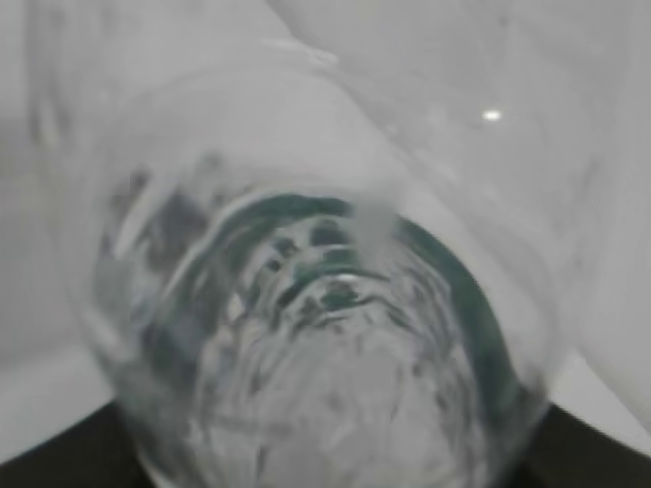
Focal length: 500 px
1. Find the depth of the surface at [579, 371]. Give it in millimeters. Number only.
391
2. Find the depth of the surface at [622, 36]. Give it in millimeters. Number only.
326
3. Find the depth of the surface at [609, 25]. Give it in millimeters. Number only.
329
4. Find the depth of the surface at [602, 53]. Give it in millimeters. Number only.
335
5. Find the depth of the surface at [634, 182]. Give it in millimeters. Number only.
343
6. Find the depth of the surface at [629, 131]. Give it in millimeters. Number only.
337
